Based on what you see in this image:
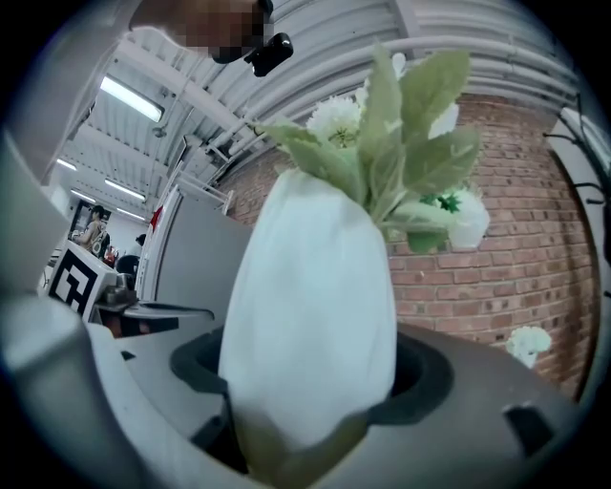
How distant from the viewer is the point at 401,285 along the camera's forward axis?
0.483m

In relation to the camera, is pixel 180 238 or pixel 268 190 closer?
pixel 180 238

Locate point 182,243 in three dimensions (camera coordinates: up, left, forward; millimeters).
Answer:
(3, 592, 564)

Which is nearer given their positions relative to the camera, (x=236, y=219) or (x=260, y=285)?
(x=260, y=285)

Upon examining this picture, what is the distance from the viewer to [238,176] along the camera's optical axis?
5.311ft

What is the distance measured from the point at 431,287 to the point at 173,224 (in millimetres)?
1111

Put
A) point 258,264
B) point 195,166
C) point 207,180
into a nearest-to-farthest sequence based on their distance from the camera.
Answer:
point 258,264 < point 195,166 < point 207,180

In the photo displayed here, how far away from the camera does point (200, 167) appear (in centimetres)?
164.8

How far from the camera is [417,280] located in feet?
1.494

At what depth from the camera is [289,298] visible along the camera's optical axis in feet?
0.187

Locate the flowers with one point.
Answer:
[402,125]

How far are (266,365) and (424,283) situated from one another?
2.001 feet

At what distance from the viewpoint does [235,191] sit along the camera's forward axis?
4.903 ft

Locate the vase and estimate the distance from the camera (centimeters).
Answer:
(314,307), 5.6 centimeters

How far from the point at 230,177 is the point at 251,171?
1.887 ft

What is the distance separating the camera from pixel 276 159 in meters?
1.235

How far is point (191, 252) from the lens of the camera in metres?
0.601

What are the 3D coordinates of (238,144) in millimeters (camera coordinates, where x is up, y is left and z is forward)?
(1070, 737, 1288)

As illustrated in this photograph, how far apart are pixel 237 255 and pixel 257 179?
33.37 inches
